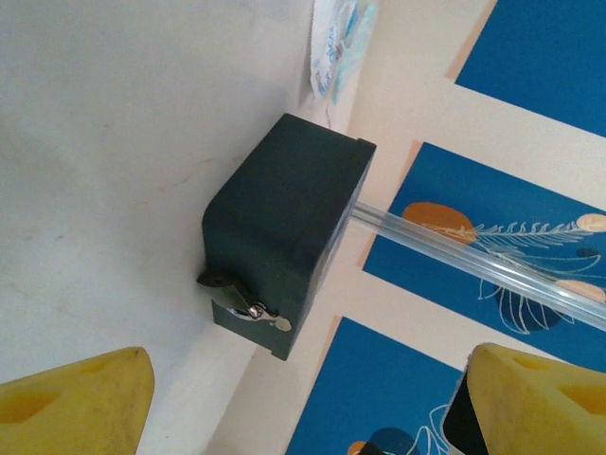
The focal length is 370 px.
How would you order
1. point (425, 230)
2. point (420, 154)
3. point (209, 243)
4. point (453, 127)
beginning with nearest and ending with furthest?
1. point (209, 243)
2. point (453, 127)
3. point (420, 154)
4. point (425, 230)

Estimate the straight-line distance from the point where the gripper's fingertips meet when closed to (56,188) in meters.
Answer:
0.092

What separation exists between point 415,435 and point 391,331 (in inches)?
7.60

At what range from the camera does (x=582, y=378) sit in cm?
7.1

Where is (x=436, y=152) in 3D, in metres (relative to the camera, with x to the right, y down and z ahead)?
(0.219, -0.121, 0.616)

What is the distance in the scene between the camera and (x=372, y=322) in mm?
775

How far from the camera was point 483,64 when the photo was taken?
455 mm

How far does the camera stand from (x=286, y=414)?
27.15 inches

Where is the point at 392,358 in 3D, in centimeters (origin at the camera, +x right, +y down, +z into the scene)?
(17.8, 26.9, 74.7)

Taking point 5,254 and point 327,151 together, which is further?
point 327,151

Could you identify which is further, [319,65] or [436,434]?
[436,434]

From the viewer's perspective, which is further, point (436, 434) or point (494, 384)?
point (436, 434)

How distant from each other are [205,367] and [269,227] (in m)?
0.236

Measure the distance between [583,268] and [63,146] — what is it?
864 mm

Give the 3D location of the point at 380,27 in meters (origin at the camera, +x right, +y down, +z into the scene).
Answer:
(0.097, -0.250, 0.468)

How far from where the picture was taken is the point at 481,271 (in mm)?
819

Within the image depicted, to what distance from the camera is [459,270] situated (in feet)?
2.739

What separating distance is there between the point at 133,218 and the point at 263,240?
77 millimetres

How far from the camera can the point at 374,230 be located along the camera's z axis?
863 millimetres

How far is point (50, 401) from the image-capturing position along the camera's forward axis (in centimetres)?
6.9

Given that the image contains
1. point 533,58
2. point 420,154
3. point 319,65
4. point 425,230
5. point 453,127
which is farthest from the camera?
point 425,230

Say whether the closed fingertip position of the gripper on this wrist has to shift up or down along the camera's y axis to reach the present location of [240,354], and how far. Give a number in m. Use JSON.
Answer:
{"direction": "down", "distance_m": 0.153}

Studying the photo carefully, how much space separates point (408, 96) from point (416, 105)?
2.0 cm

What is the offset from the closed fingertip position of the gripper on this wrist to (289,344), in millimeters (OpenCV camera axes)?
(-13, 61, 204)

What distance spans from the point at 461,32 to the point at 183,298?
0.424 metres

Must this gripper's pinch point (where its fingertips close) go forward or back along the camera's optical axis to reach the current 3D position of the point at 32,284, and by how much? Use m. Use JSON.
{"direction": "forward", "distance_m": 0.026}

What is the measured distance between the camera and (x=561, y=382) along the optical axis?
0.071 m
